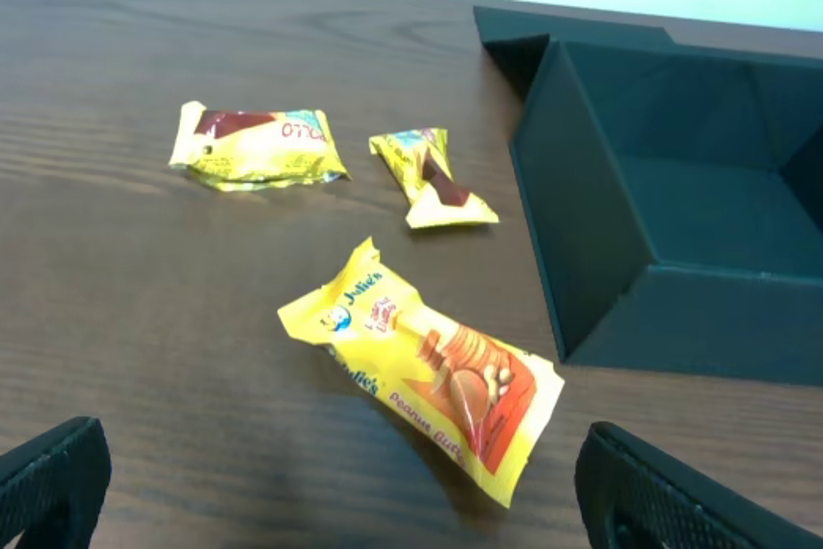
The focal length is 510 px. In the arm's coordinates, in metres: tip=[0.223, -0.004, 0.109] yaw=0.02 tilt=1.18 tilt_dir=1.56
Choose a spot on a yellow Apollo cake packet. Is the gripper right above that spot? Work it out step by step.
Yellow Apollo cake packet: pixel (246, 149)
Going straight down, the gripper lands: below the image
Error right in the image ≈ -0.048 m
Error up in the image ≈ 0.211 m
Image right, in the arm's axes = (cos(yaw), sin(yaw)) = (cos(0.02), sin(0.02)) = (1.000, 0.020)
Image up, in the arm's axes = (-sin(yaw), cos(yaw)) = (-0.020, 1.000)
Move = error right × image right + error up × image up = -0.048 × (1.000, 0.020) + 0.211 × (-0.020, 1.000) = (-0.052, 0.210) m
Target = tip + move = (0.223, -0.004) + (-0.052, 0.210) = (0.171, 0.206) m
Length of the move = √((-0.052)² + 0.210²) = 0.216 m
Lined up (within 0.02 m)? 0.216 ≥ 0.02, so no
